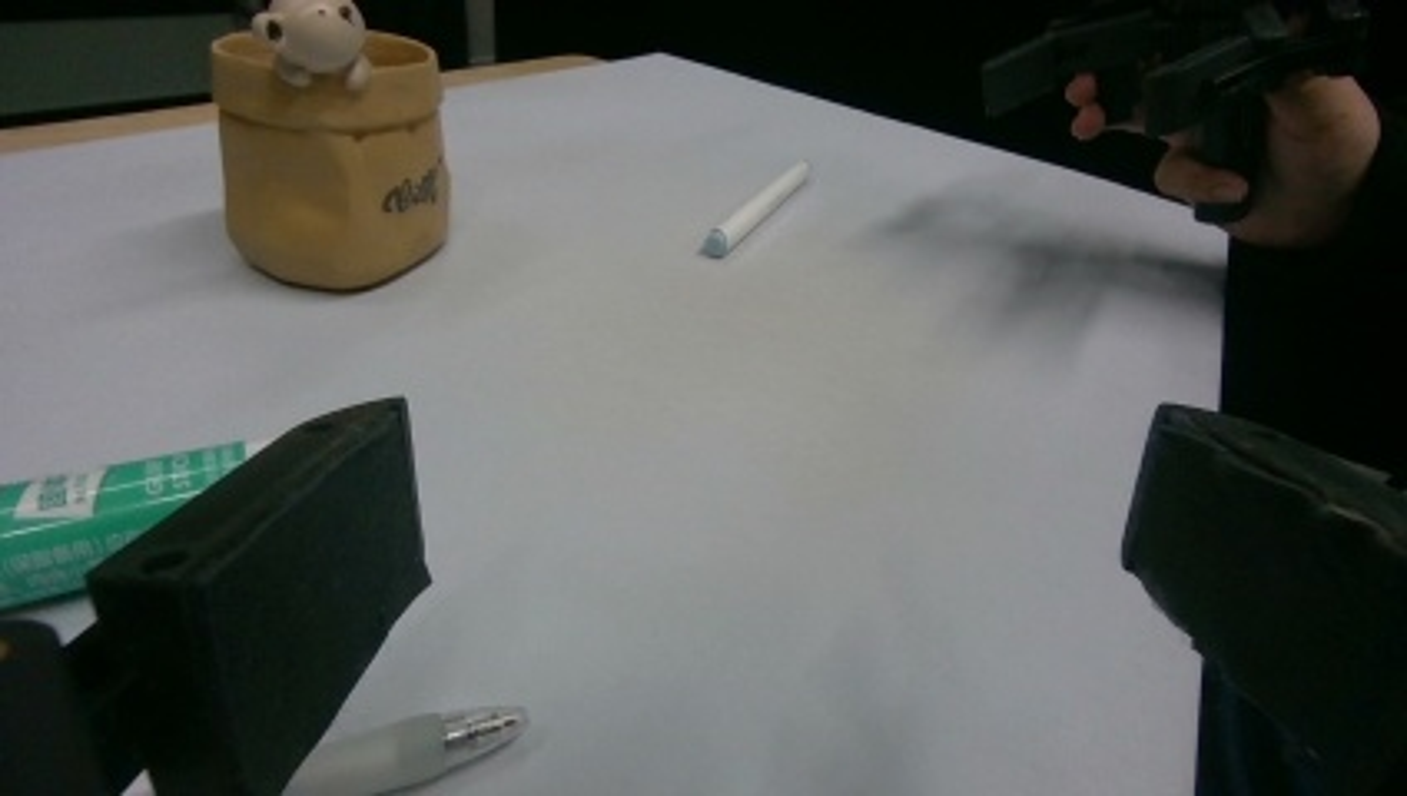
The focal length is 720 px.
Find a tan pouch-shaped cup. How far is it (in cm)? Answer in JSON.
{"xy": [330, 147], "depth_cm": 24.5}
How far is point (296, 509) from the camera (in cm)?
6.6
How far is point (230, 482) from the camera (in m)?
0.068
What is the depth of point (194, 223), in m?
0.301
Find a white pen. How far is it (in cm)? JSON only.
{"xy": [764, 203], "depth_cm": 38.4}
